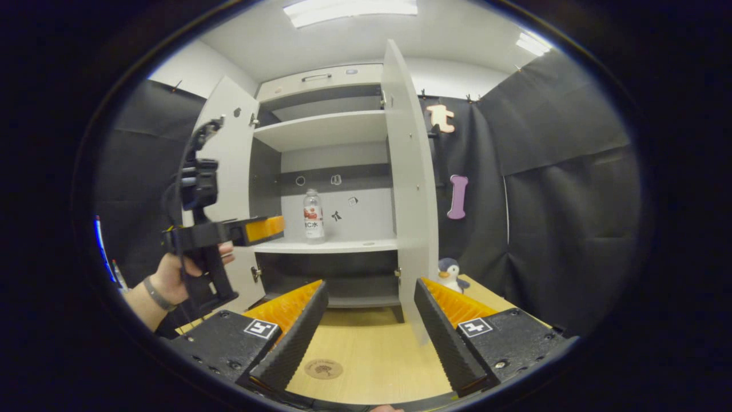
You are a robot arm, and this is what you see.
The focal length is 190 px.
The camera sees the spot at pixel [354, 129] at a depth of 60 centimetres.
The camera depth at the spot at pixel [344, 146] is 79 centimetres.
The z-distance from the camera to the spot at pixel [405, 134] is 31 centimetres.
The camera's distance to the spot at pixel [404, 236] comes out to 42 centimetres.
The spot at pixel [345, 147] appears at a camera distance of 79 centimetres.
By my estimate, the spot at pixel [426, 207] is 25 centimetres from the camera.
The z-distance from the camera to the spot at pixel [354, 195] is 80 centimetres.
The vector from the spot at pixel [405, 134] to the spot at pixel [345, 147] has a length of 53 centimetres.
